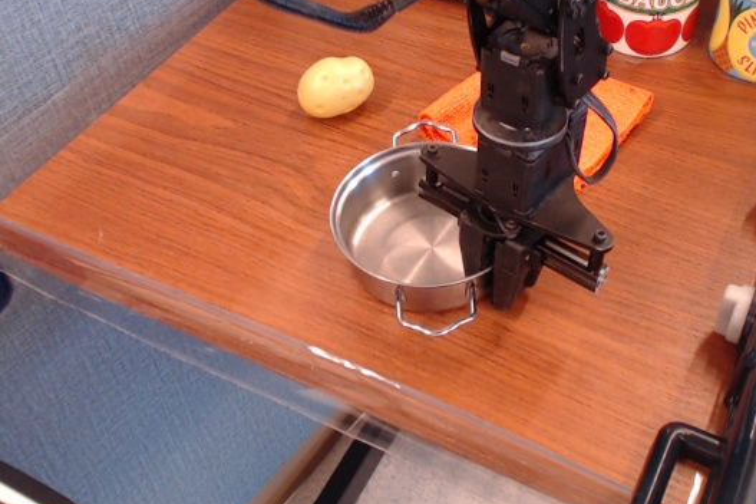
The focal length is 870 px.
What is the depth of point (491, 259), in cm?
42.2
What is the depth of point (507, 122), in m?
0.355
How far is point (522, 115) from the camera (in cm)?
34.8
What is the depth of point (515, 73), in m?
0.338
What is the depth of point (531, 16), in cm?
29.8
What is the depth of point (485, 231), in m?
0.403
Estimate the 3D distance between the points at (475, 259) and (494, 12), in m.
0.139
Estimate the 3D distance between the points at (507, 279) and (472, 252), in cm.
2.1
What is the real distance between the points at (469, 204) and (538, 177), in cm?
4.6
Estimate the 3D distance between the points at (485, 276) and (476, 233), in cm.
3.4
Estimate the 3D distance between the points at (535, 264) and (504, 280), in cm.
1.7
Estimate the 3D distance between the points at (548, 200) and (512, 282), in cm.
4.2
